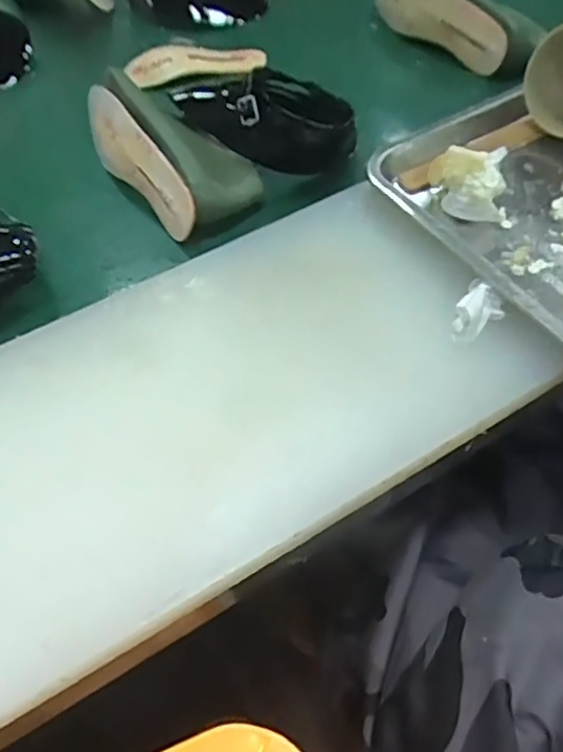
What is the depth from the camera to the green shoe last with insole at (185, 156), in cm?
61.8
